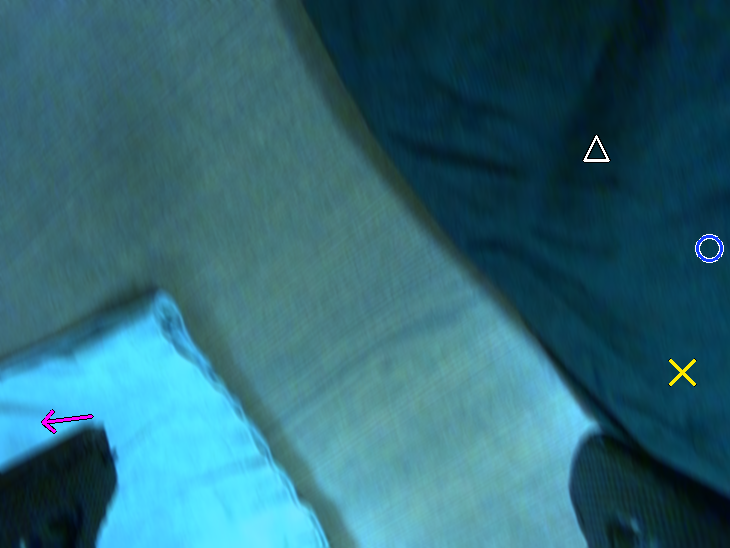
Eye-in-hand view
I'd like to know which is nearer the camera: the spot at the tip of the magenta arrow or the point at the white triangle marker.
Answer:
the point at the white triangle marker
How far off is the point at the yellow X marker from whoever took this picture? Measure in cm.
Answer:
25.9 centimetres
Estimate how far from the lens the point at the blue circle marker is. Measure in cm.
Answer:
24.7 centimetres
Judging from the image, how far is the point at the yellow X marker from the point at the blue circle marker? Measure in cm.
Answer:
6.4 centimetres
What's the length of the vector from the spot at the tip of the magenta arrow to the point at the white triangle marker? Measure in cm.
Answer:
35.4 centimetres
